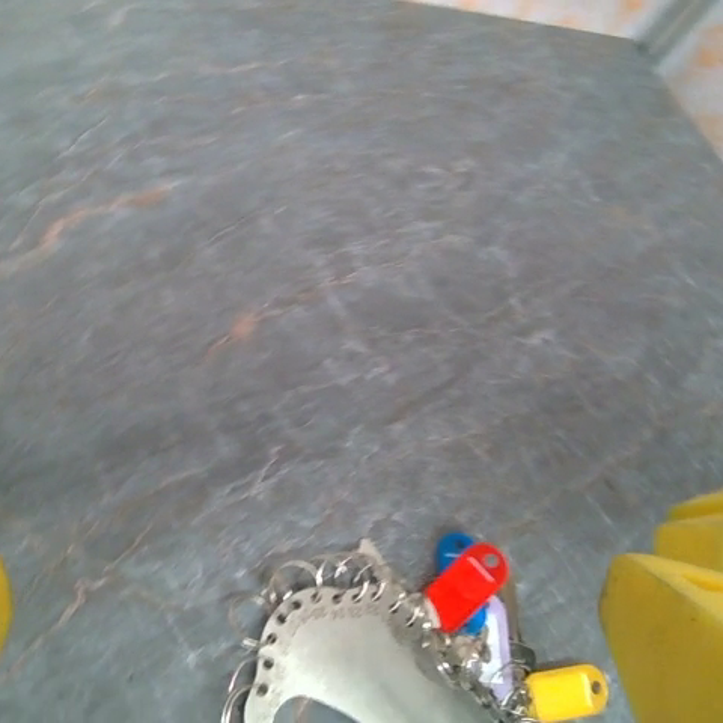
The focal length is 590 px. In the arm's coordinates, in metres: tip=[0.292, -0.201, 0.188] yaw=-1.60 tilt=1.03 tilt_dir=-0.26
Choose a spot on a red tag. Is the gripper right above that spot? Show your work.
Red tag: pixel (476, 576)
Where the gripper would land: (155, 661)
Gap right in the image: about 0.140 m
Gap up in the image: about 0.037 m
Image right, in the arm's axes = (cos(yaw), sin(yaw)) = (cos(-1.60), sin(-1.60)) = (-0.029, -1.000)
Image up, in the arm's axes = (-sin(yaw), cos(yaw)) = (1.000, -0.029)
Move = gap right * image right + gap up * image up = 0.140 * (-0.029, -1.000) + 0.037 * (1.000, -0.029) = (0.033, -0.141) m
New position = tip + move = (0.292, -0.201) + (0.033, -0.141) = (0.325, -0.342) m
Length of the move = sqrt(0.033^2 + (-0.141)^2) = 0.145 m
Lined up (within 0.02 m)? 0.145 >= 0.02, so no
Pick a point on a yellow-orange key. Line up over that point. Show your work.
Yellow-orange key: pixel (573, 692)
Where the gripper would land: (155, 661)
Gap right in the image: about 0.195 m
Gap up in the image: about -0.009 m
Image right, in the arm's axes = (cos(yaw), sin(yaw)) = (cos(-1.60), sin(-1.60)) = (-0.029, -1.000)
Image up, in the arm's axes = (-sin(yaw), cos(yaw)) = (1.000, -0.029)
Move = gap right * image right + gap up * image up = 0.195 * (-0.029, -1.000) + (-0.009) * (1.000, -0.029) = (-0.015, -0.195) m
New position = tip + move = (0.292, -0.201) + (-0.015, -0.195) = (0.277, -0.396) m
Length of the move = sqrt((-0.015)^2 + (-0.195)^2) = 0.196 m
Lined up to begin with (within 0.02 m)? 0.196 >= 0.02, so no
